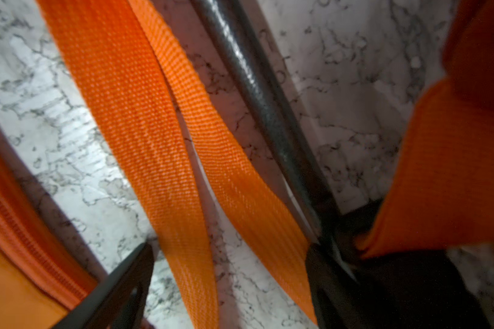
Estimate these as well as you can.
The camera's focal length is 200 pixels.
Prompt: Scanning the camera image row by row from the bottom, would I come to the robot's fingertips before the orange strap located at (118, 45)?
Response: yes

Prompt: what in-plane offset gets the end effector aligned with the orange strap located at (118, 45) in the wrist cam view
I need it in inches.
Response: left: 1.5 in, then up: 3.3 in

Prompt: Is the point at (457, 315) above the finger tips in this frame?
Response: no

